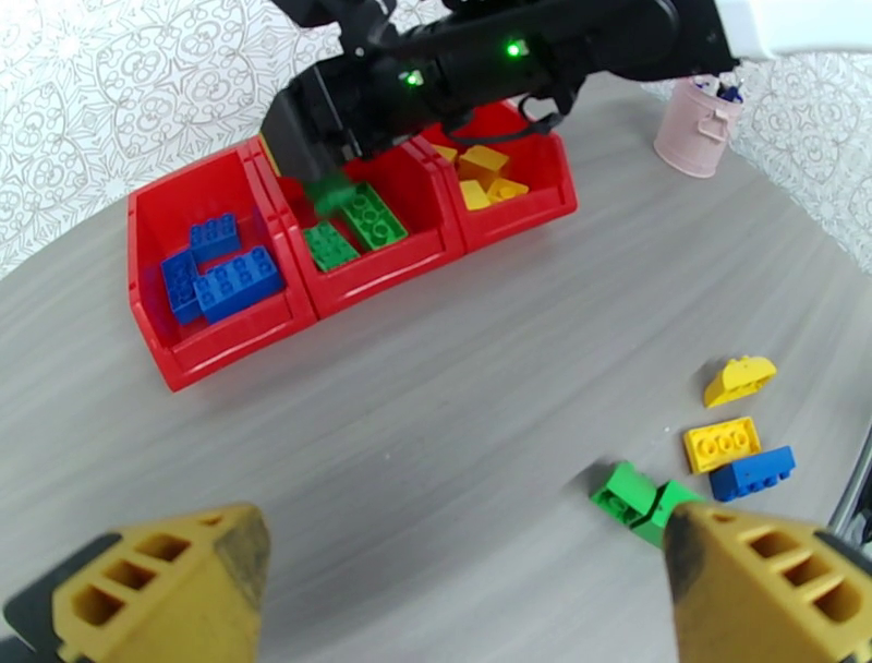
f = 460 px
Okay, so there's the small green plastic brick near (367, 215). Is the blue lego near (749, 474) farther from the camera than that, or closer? Closer.
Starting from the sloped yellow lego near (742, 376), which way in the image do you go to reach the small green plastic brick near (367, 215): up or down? Up.
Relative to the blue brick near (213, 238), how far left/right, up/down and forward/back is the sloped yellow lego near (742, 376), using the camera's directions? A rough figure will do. 17 in to the right; 4 in down; 2 in back.
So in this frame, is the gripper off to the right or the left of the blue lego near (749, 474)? Left.
